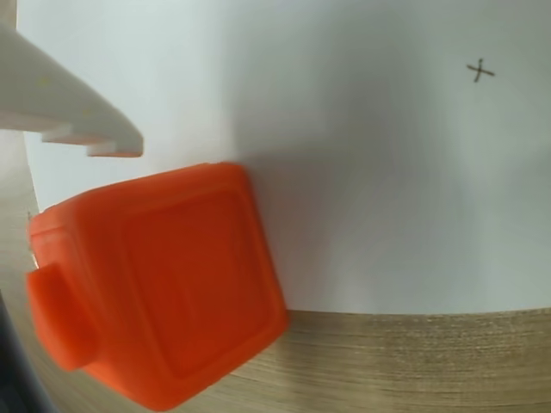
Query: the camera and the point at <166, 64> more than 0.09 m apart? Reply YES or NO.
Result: YES.
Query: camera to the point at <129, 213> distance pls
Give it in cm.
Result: Close to 10.6 cm.
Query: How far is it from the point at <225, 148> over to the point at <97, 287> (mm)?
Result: That's roughly 73 mm.
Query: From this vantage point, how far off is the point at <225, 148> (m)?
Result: 0.147 m from the camera.
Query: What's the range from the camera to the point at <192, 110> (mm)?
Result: 151 mm or so.
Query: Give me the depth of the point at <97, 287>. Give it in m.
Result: 0.098 m or so.
